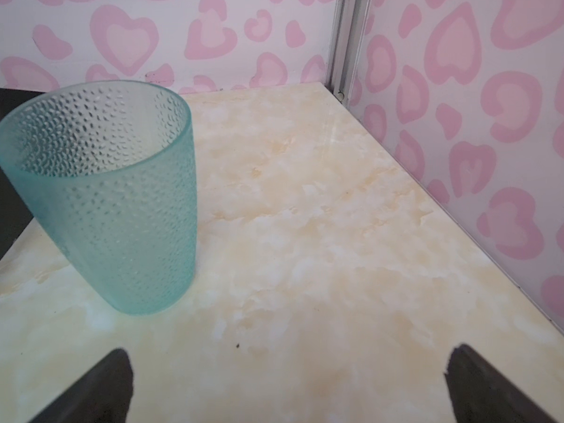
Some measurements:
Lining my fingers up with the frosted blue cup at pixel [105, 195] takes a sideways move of 7 centimeters to the left.
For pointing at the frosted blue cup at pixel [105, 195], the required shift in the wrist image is up.
